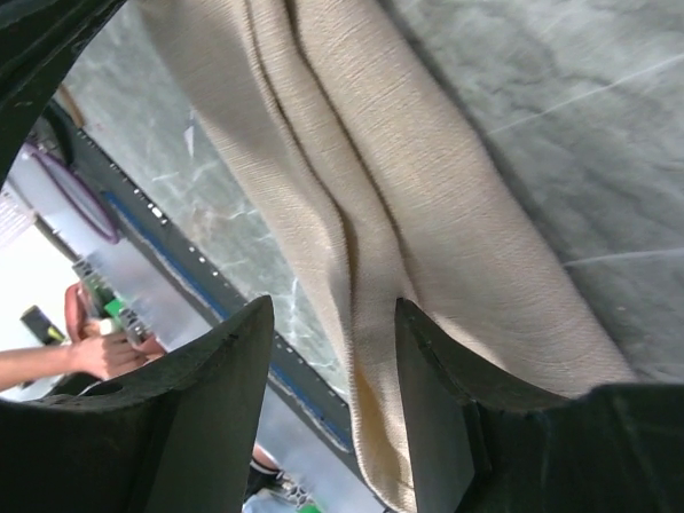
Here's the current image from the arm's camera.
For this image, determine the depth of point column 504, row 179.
about 11.3 centimetres

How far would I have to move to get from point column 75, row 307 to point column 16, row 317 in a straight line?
about 172.7 centimetres

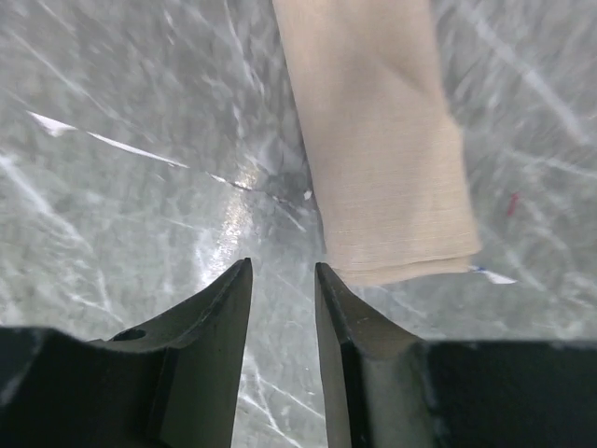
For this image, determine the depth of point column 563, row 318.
about 24.9 centimetres

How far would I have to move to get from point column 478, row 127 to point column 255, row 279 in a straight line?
about 17.0 centimetres

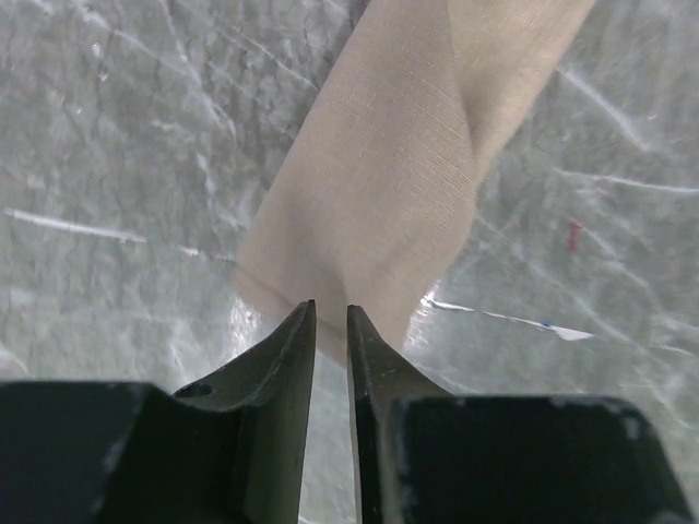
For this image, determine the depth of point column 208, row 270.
about 20.2 centimetres

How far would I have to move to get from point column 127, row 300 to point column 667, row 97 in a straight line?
about 27.8 centimetres

